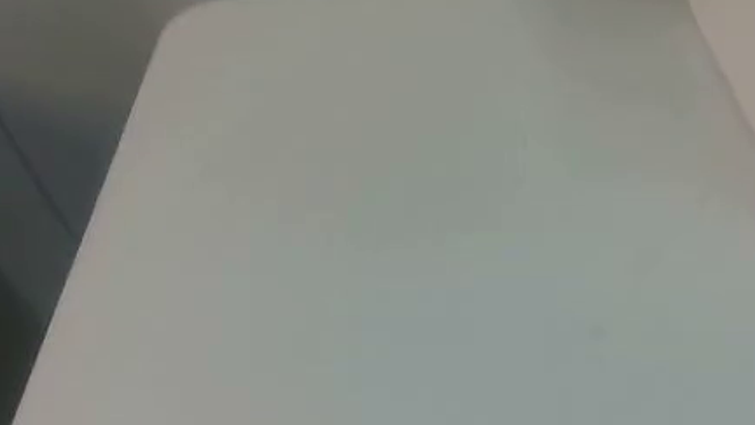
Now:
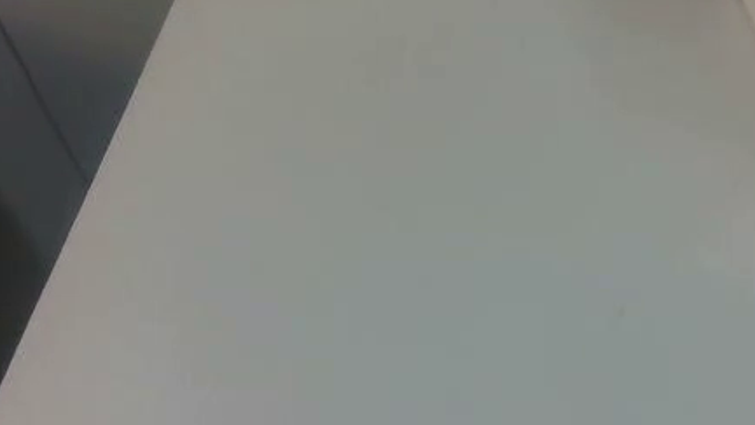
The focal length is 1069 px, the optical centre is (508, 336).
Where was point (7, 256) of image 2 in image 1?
[2, 318]
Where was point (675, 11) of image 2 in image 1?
[634, 42]
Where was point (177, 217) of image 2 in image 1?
[167, 272]
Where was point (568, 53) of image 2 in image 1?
[534, 89]
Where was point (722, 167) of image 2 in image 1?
[687, 189]
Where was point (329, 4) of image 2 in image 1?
[301, 56]
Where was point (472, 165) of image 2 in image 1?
[448, 203]
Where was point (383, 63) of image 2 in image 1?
[357, 111]
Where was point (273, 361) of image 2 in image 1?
[268, 404]
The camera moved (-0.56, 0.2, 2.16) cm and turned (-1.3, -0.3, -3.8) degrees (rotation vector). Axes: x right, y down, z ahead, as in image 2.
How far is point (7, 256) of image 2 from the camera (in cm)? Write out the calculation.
In image 1: (2, 318)
Lens distortion: small
With the camera's turn undone = (2, 318) rotated by (1.3, 0.3, 3.8) degrees = (11, 261)
Disparity in y = 261 - 256 = 5 px, too small to triangulate
Estimated depth ≈ 100.4 cm
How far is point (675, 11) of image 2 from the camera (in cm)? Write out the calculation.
In image 1: (634, 42)
Lens distortion: small
With the camera's turn undone = (634, 42) rotated by (1.3, 0.3, 3.8) degrees = (661, 25)
Disparity in x = 661 - 675 = -14 px
Pixels from centre = 661 - 508 = 153 px
Depth = (focal length × move right - pixels from centre × move ahead) / disparity = (1069 × (-0.56) - 153 × 2.16) / (-14) = (-598.64 - 330.48) / (-14) = -929.12 / (-14) = 66.4 cm
